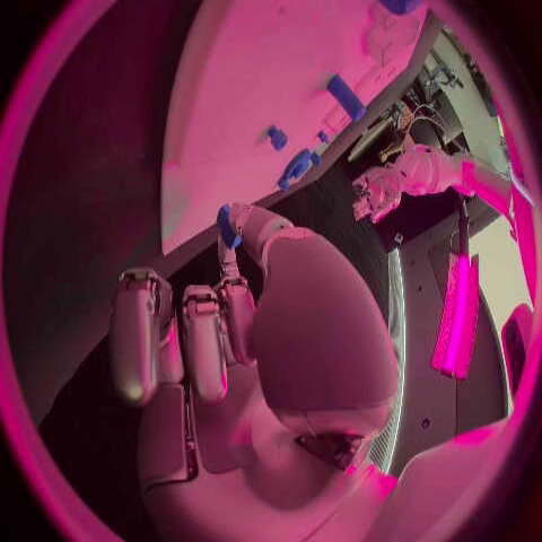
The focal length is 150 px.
1. distance from camera to point <254, 194> in centimetres?
~24.7 centimetres
2. What's the distance to point <223, 153> from the camera position in centimetres?
~8.9 centimetres
3. Would you say point <379, 285> sits under 260 centimetres away from the camera? Yes or no?
Yes
4. What's the range from the camera to point <208, 160> in centimetres?
~8.4 centimetres
5. What's the front-to-back distance from point <208, 133> to point <305, 119>, relative to the camera in centimetres?
~6.5 centimetres
6. Could you work out the distance between point <223, 153> and point <247, 120> in centimetres?
~2.4 centimetres
7. Estimate the distance from the camera to point <247, 120>. I need it in centimetres.
~7.9 centimetres
